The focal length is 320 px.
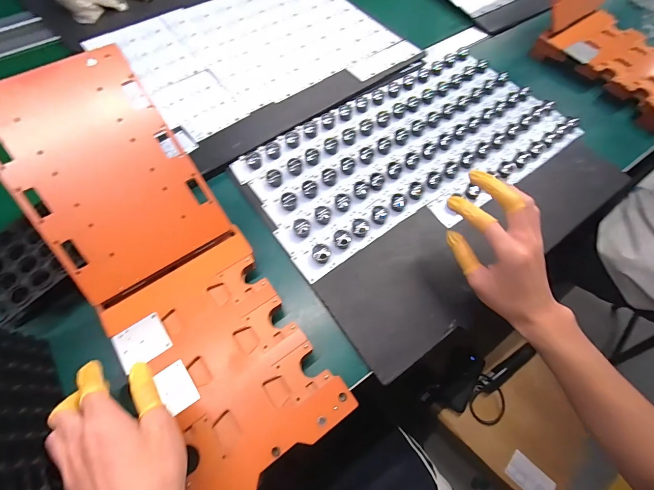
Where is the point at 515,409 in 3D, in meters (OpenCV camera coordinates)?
(0.484, 0.422, 0.816)

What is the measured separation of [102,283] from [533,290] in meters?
0.439

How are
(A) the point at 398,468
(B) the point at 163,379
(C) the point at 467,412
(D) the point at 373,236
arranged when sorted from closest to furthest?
1. (B) the point at 163,379
2. (D) the point at 373,236
3. (A) the point at 398,468
4. (C) the point at 467,412

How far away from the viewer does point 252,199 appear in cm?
44.1

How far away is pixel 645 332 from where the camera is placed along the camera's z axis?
35.55 inches

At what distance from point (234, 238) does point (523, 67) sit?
632 millimetres

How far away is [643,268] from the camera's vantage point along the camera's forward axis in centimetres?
59.2

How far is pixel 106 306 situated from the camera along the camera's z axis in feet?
1.122

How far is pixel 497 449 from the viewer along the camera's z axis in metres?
0.790

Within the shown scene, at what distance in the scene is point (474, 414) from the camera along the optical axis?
82.0cm

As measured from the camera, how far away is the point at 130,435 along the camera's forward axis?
0.235 m

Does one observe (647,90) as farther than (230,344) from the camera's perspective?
Yes

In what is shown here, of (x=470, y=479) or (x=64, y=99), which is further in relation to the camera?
(x=470, y=479)

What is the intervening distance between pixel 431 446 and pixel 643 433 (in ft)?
2.383

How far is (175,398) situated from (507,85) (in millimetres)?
661

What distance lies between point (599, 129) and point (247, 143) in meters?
0.601

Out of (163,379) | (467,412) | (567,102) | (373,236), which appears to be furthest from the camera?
(467,412)

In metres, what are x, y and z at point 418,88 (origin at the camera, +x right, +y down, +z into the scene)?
(0.154, -0.265, 0.538)

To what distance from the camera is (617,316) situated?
1.104m

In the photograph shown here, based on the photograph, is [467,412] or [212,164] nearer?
[212,164]

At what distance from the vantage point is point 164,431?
0.802 feet

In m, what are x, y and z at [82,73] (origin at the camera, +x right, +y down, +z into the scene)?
(-0.255, -0.178, 0.330)

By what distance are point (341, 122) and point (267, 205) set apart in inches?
7.44
